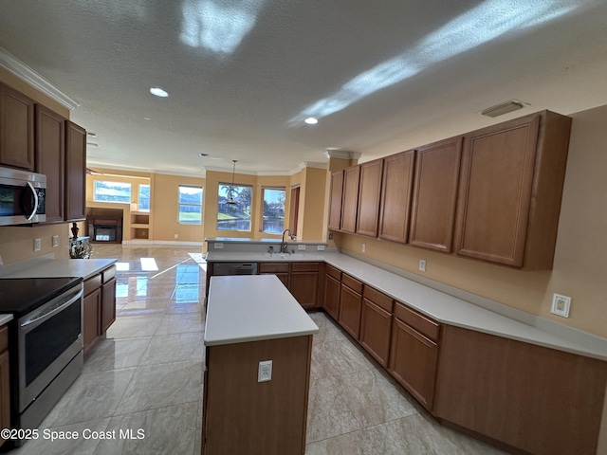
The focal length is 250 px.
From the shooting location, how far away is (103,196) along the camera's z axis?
8.66 m

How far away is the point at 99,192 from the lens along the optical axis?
859 cm

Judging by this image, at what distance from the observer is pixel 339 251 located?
450 cm

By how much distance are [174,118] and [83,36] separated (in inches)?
61.1

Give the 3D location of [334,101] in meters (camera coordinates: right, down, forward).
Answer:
(0.30, -1.24, 2.48)

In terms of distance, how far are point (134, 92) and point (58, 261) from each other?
6.58 ft

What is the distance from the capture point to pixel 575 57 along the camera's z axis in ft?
5.22

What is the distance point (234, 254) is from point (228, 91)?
2.27 m

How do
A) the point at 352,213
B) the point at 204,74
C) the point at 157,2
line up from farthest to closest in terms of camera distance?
the point at 352,213 > the point at 204,74 > the point at 157,2

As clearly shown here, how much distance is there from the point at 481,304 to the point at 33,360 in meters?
3.38

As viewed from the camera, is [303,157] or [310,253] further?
[303,157]

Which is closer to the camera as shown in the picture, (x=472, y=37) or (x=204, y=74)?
(x=472, y=37)

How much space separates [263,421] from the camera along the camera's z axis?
145 cm

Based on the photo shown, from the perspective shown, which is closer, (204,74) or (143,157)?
(204,74)

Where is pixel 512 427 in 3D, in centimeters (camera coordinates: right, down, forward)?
(141, 135, 169)

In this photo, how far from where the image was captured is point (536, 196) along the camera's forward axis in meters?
1.65

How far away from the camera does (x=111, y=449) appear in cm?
159

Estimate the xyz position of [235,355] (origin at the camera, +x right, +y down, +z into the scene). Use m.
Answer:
(-0.37, 0.71, 1.38)

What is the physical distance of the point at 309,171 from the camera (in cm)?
573

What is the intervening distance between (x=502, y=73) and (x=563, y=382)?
2.09m

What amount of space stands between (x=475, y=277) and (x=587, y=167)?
109 cm

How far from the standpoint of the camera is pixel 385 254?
3412 millimetres

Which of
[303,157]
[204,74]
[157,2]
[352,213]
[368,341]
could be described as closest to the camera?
[157,2]
